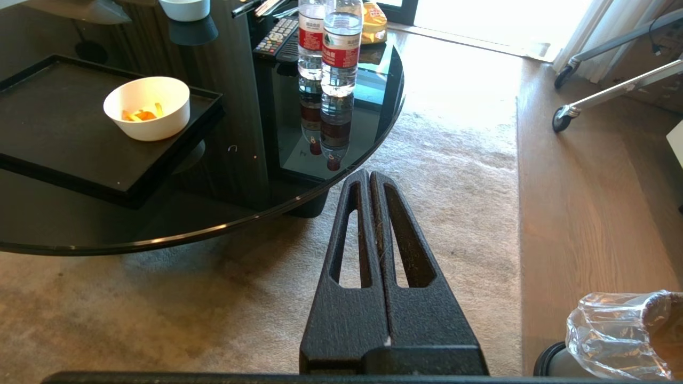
In this image, is the bowl near [160, 89] narrower than 20 cm? Yes.
Which is closer to the camera if you compare the bowl near [160, 89] and the rug? The bowl is nearer the lens.
